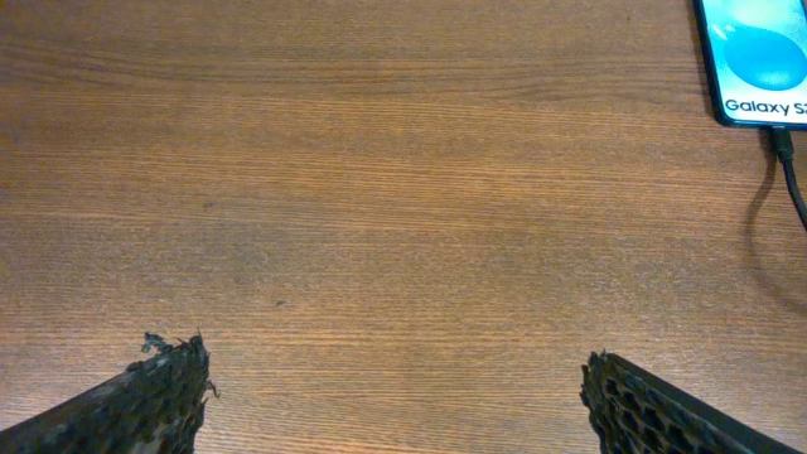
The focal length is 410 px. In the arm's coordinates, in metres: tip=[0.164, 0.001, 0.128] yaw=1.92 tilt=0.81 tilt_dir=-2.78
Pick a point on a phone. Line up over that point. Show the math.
Phone: pixel (752, 29)
Where the gripper would land: (403, 376)
Error right in the picture: about 0.259 m
Error up in the picture: about 0.245 m
Picture right, in the arm's axes = (cos(yaw), sin(yaw)) = (cos(1.92), sin(1.92)) = (-0.342, 0.940)
Picture up, in the arm's axes = (-sin(yaw), cos(yaw)) = (-0.940, -0.342)
Move = error right * picture right + error up * picture up = 0.259 * (-0.342, 0.940) + 0.245 * (-0.940, -0.342) = (-0.319, 0.160) m
Goal = tip + move = (0.164, 0.001) + (-0.319, 0.160) = (-0.155, 0.161) m
Distance to move = sqrt((-0.319)^2 + 0.160^2) = 0.357 m
Lined up before moving (within 0.02 m)? 0.357 >= 0.02, so no
